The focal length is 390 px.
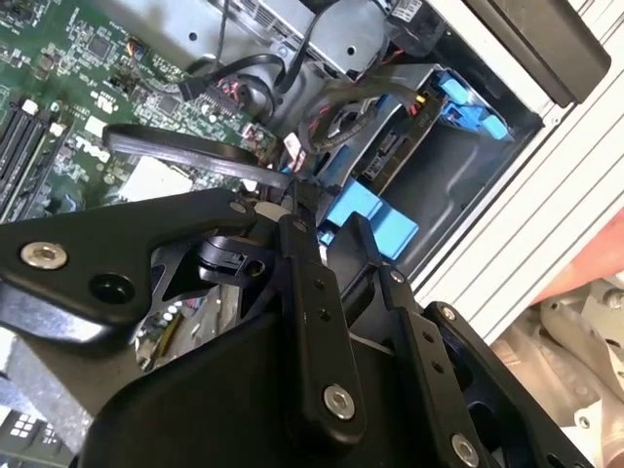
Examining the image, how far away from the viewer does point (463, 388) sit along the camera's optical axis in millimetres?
101

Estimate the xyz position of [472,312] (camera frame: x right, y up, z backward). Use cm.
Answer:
(19.8, -9.7, -47.1)

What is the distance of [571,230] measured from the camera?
1.470 feet

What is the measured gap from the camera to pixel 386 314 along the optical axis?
4.07 inches

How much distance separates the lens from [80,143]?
30.0 cm

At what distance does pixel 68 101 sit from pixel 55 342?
11.42 inches

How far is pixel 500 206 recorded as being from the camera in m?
0.415

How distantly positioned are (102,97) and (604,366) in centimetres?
73.1

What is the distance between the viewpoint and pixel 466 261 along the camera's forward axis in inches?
17.23

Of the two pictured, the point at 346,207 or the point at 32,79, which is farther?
the point at 32,79

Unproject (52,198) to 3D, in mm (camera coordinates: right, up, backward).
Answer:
(-210, 28, -310)

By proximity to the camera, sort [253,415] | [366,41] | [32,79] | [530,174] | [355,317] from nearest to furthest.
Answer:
[253,415], [355,317], [366,41], [32,79], [530,174]

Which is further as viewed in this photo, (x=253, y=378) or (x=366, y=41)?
(x=366, y=41)

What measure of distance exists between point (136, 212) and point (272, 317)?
3.9 centimetres

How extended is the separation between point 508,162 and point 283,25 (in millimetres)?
156

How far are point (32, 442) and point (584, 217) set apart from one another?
577 millimetres

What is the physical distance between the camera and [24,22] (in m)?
0.265

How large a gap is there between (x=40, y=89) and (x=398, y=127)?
0.856 feet

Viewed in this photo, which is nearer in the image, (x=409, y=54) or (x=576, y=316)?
(x=409, y=54)

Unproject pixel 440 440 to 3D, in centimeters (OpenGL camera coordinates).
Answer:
(2.2, -3.5, -6.5)

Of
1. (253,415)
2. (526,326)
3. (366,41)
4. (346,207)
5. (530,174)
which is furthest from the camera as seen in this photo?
(526,326)

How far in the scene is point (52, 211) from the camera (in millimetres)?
314

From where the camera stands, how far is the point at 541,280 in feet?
1.548
